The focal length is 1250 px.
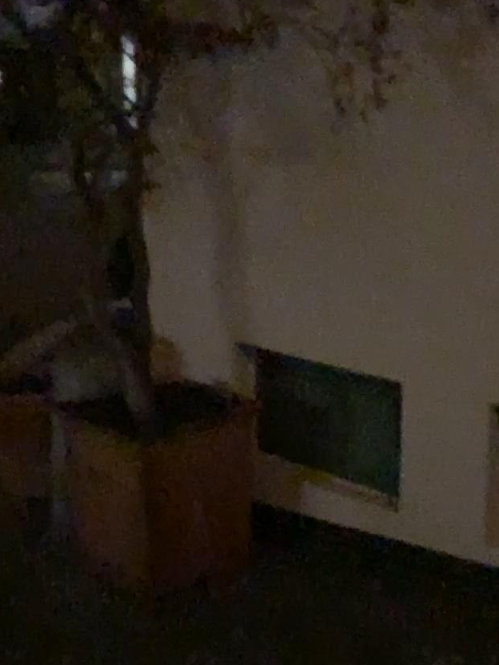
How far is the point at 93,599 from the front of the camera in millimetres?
3998

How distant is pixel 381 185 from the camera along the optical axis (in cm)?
375

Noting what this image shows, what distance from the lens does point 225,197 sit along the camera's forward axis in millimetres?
4290

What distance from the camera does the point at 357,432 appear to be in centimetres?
403

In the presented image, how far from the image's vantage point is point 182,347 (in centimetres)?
454

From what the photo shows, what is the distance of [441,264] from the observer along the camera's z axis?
3.61 m

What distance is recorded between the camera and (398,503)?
392cm

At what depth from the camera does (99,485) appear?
396cm

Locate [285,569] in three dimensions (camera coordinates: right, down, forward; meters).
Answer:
(0.12, 0.78, 4.09)

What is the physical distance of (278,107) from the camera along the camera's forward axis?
407 cm
